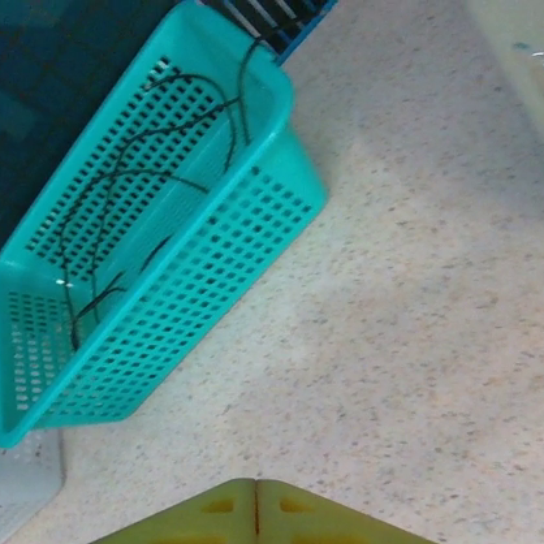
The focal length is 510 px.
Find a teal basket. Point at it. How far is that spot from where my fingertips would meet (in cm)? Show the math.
Where the fingertips would meet: pixel (258, 506), depth ≈ 9.3 cm
Teal basket: pixel (189, 250), depth ≈ 34.5 cm
Forward = object depth - fingertip depth = 34.5 - 9.3 = 25.2 cm
Right of the fingertips ≈ -4.3 cm
Down from the fingertips ≈ -8.0 cm
Straight-line distance = √(forward² + right² + down²) = √(25.2² + (-4.3)² + (-8.0)²) = 26.8 cm
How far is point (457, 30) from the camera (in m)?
0.365
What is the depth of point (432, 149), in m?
0.345
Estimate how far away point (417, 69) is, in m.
0.379
